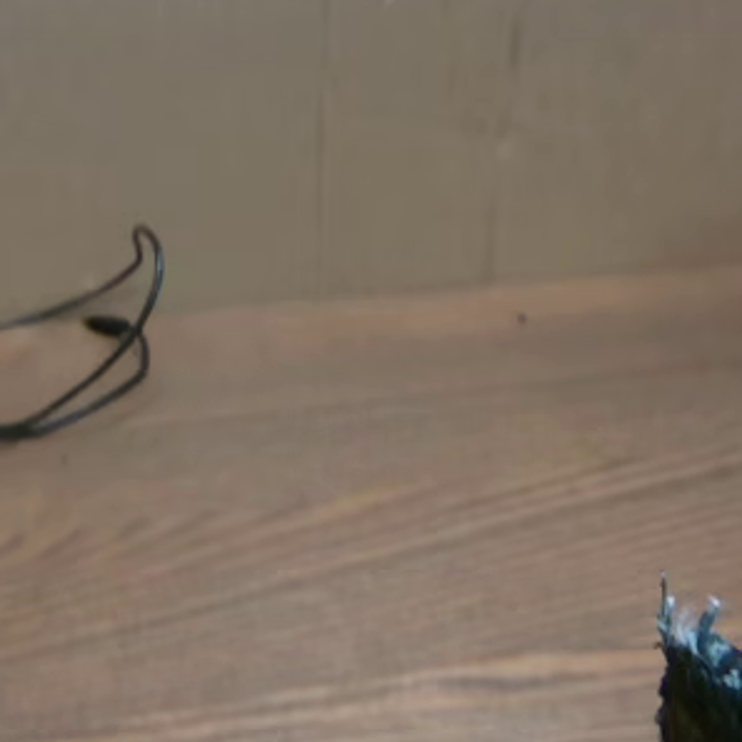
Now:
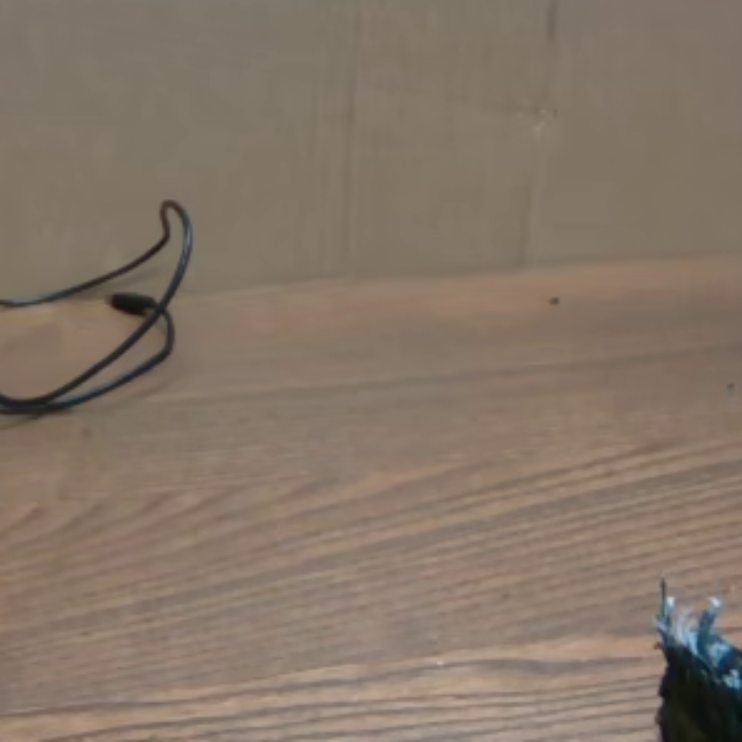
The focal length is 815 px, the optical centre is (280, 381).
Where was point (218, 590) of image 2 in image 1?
[194, 615]
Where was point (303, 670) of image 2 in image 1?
[276, 693]
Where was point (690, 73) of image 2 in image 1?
[649, 95]
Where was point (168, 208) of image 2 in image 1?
[140, 234]
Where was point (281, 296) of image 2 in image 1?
[254, 316]
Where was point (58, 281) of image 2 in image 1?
[34, 300]
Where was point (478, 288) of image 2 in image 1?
[447, 306]
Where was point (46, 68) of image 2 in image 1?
[19, 96]
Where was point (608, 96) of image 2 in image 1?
[570, 118]
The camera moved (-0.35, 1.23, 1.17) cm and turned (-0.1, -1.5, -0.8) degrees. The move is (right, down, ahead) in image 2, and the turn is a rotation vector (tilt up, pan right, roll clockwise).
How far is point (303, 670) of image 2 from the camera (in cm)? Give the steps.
Same point in image 1: (276, 693)
Lens distortion: small
Corrected for the turn = (276, 693) rotated by (0.1, 1.5, 0.8) degrees = (293, 691)
Disparity in y = 691 - 670 = 21 px
Pixels from centre = 691 - 381 = 310 px
Depth = (focal length · move down - pixels from centre · move ahead) / disparity = (815 · 1.23 - 310 · 1.17) / 21 = (1002.45 - 362.7) / 21 = 639.75 / 21 = 30.5 cm
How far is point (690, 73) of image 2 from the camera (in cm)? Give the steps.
Same point in image 1: (649, 95)
Lens distortion: small
Corrected for the turn = (649, 95) rotated by (0.1, 1.5, 0.8) degrees = (679, 95)
Disparity in y = 95 - 73 = 22 px
Pixels from centre = 95 - 381 = -286 px
Depth = (focal length · move down - pixels from centre · move ahead) / disparity = (815 · 1.23 - (-286) · 1.17) / 22 = (1002.45 - (-334.62)) / 22 = 1337.07 / 22 = 60.8 cm
